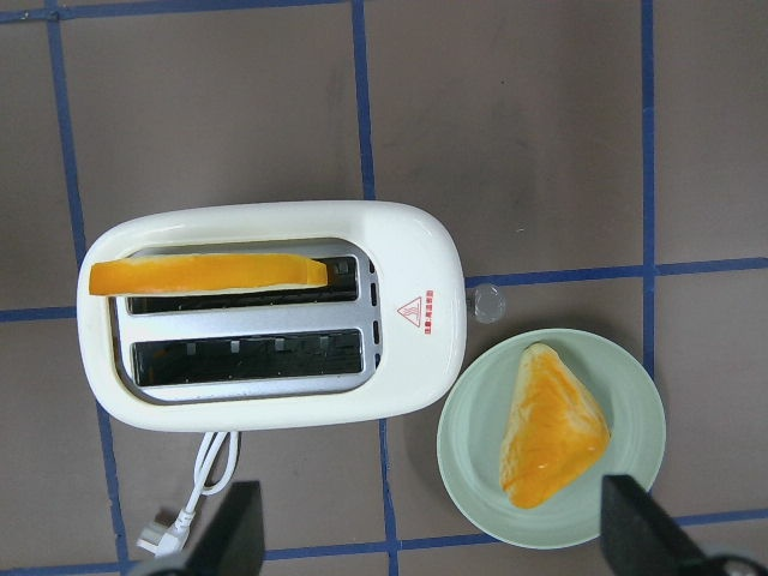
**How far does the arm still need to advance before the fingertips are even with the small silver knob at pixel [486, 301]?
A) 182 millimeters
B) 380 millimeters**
A) 182 millimeters

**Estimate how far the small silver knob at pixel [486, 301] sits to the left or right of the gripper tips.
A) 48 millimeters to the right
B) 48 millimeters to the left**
A) 48 millimeters to the right

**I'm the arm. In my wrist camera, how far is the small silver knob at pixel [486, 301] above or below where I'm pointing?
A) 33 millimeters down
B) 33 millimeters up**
B) 33 millimeters up

